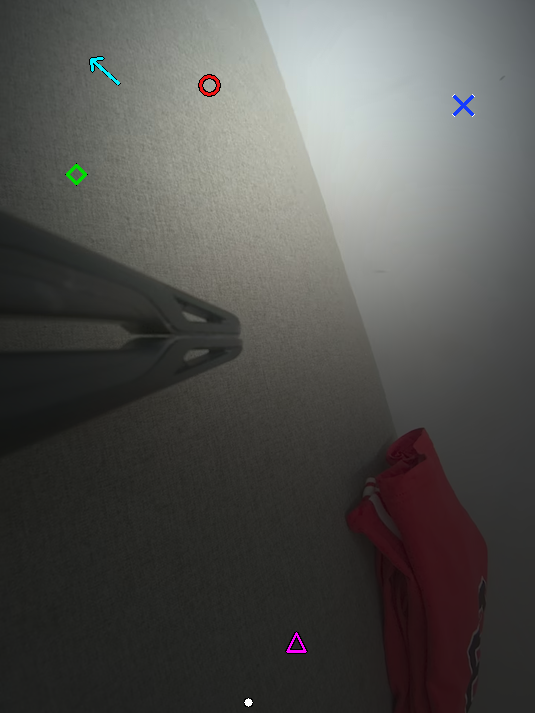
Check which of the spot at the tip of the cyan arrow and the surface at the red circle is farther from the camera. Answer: surface at the red circle
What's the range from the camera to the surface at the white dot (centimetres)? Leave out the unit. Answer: 17.8
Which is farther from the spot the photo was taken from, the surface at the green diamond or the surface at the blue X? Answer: surface at the blue X
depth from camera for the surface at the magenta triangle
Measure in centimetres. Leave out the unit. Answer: 21.2
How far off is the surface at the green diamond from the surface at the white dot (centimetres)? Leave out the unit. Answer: 27.6
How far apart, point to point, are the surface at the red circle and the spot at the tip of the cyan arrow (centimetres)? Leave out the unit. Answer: 11.0
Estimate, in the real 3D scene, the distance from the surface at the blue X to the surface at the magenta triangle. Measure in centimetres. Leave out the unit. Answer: 68.2
